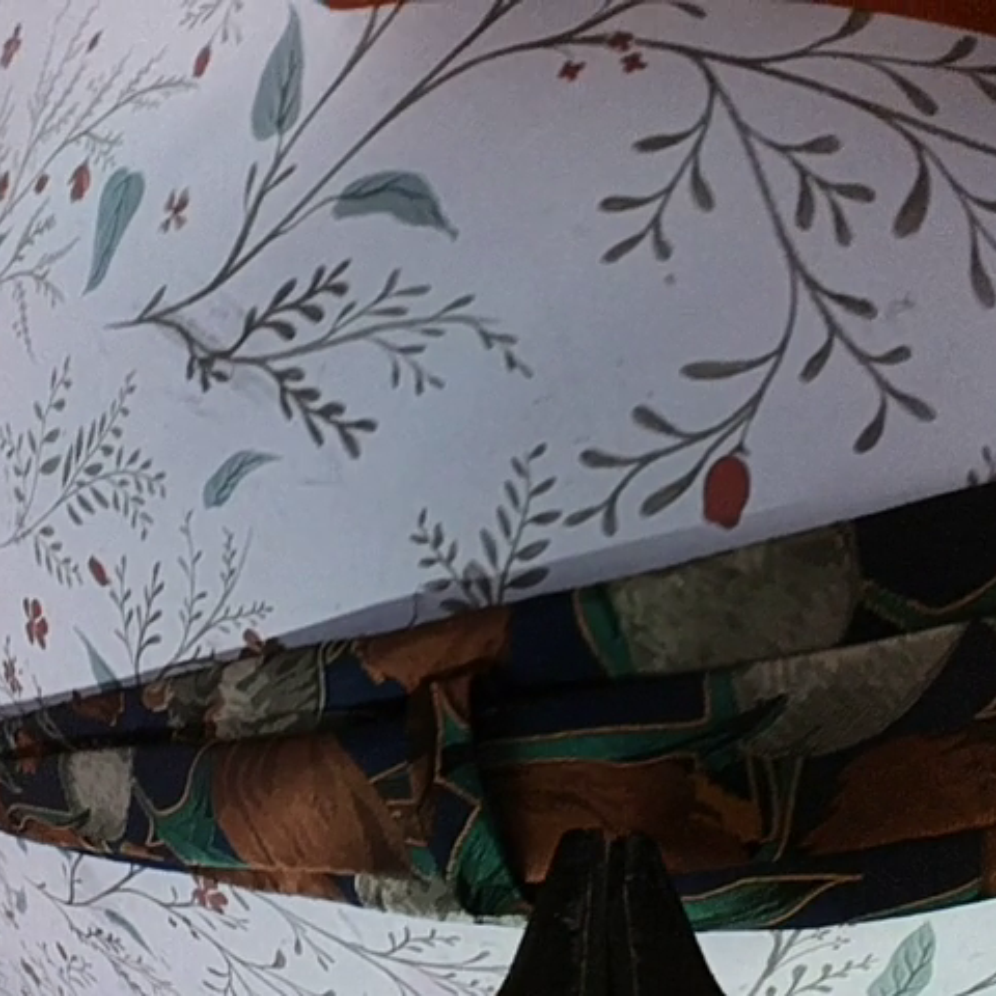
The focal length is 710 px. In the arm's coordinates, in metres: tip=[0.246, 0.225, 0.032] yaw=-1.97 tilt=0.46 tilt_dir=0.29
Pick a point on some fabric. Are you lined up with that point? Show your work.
Fabric: pixel (976, 694)
Going straight down, the gripper lands at: (646, 784)
Gap right in the image ≈ 0.051 m
Gap up in the image ≈ 0.023 m
Image right, in the arm's axes = (cos(yaw), sin(yaw)) = (cos(-1.97), sin(-1.97)) = (-0.389, -0.921)
Image up, in the arm's axes = (-sin(yaw), cos(yaw)) = (0.921, -0.389)
Move = gap right × image right + gap up × image up = 0.051 × (-0.389, -0.921) + 0.023 × (0.921, -0.389) = (0.001, -0.056) m
New position = tip + move = (0.246, 0.225) + (0.001, -0.056) = (0.247, 0.169) m
Length of the move = √(0.001² + (-0.056)²) = 0.056 m
Lined up (within 0.02 m)? 0.056 ≥ 0.02, so no
